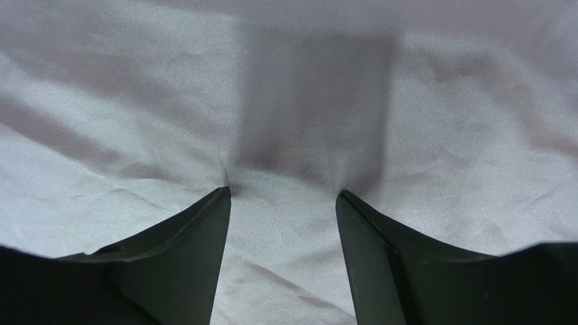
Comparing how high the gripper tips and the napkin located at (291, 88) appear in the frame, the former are lower.
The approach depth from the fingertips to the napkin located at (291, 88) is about 1.0 inches.
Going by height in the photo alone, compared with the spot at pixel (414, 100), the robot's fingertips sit lower.
